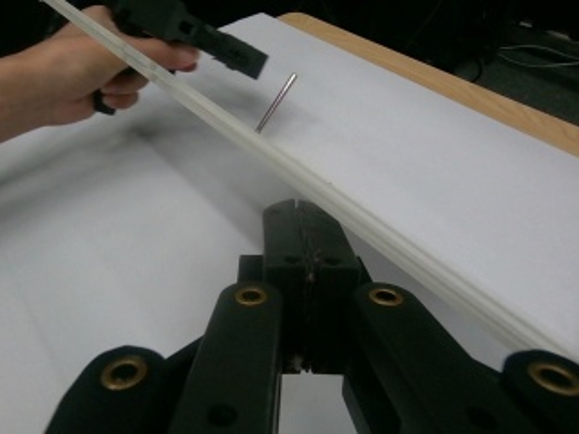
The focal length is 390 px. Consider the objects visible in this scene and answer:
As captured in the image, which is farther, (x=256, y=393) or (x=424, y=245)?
(x=424, y=245)

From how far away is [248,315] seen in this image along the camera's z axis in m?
0.07

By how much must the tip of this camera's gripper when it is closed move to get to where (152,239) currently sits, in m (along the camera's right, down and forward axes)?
(-0.108, 0.012, 0.191)

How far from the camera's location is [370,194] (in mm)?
345

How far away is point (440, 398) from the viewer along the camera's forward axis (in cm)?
5.2

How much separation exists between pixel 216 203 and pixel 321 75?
237mm

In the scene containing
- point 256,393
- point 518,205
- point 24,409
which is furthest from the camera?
point 518,205

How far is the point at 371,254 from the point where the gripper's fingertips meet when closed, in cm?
19.8

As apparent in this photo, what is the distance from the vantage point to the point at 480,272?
0.967 feet

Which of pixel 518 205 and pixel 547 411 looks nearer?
pixel 547 411

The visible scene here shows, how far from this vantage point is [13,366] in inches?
9.21

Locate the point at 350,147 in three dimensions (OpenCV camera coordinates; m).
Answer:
(0.058, -0.067, 0.387)

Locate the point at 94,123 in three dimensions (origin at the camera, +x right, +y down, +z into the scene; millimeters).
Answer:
(-208, -100, 404)

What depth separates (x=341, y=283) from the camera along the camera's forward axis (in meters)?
0.08

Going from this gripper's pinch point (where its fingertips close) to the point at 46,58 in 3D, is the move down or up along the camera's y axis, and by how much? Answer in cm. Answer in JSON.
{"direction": "up", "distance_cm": 12.2}

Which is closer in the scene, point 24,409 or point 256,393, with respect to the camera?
point 256,393

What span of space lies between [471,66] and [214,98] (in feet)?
5.51

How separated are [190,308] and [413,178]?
223mm

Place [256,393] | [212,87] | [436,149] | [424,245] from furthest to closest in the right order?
[212,87]
[436,149]
[424,245]
[256,393]

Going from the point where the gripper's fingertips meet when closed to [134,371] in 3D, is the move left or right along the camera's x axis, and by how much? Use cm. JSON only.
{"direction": "left", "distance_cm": 2.2}

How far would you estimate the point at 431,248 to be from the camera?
1.009 feet

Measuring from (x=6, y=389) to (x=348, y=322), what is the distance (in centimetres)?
25.0

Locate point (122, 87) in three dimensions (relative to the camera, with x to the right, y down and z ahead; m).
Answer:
(-0.139, -0.107, 0.314)

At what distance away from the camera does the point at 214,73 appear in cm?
47.9

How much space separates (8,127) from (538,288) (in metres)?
0.40

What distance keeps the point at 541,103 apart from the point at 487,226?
1586 mm

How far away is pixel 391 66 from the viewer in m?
0.53
